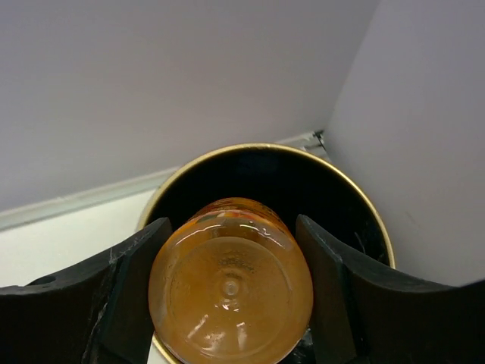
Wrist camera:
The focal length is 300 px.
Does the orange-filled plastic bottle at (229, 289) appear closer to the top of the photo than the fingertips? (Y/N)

N

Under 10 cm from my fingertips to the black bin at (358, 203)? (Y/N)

N

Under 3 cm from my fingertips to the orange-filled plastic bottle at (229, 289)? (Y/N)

N

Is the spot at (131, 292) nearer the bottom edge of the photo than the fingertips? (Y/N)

Y

